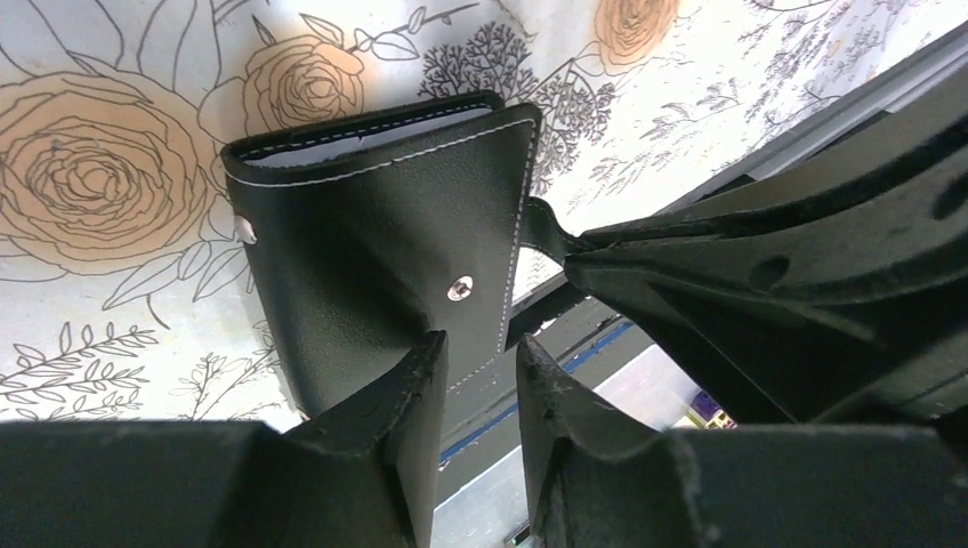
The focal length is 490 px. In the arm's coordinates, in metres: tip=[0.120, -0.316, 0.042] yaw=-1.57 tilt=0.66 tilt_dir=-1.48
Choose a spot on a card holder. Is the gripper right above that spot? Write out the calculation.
Card holder: at (377, 228)
Where the gripper would land: (455, 315)
Error right in the image ~ -0.020 m
Error up in the image ~ 0.046 m
Image right, in the arm's axes = (cos(yaw), sin(yaw)) = (cos(-1.57), sin(-1.57)) = (0.001, -1.000)
Image up, in the arm's axes = (-sin(yaw), cos(yaw)) = (1.000, 0.001)
Move = error right * image right + error up * image up = -0.020 * (0.001, -1.000) + 0.046 * (1.000, 0.001) = (0.046, 0.020) m
New position = tip + move = (0.120, -0.316) + (0.046, 0.020) = (0.166, -0.296) m
Distance to move = sqrt(0.046**2 + 0.020**2) = 0.050 m
Lined up (within 0.02 m)? 0.050 >= 0.02, so no
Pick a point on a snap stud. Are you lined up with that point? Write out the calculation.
Snap stud: at (459, 290)
Where the gripper would land: (455, 315)
Error right in the image ~ 0.002 m
Error up in the image ~ 0.010 m
Image right, in the arm's axes = (cos(yaw), sin(yaw)) = (cos(-1.57), sin(-1.57)) = (0.001, -1.000)
Image up, in the arm's axes = (-sin(yaw), cos(yaw)) = (1.000, 0.001)
Move = error right * image right + error up * image up = 0.002 * (0.001, -1.000) + 0.010 * (1.000, 0.001) = (0.010, -0.002) m
New position = tip + move = (0.120, -0.316) + (0.010, -0.002) = (0.130, -0.318) m
Distance to move = sqrt(0.010**2 + (-0.002)**2) = 0.010 m
Lined up (within 0.02 m)? 0.010 < 0.02, so yes
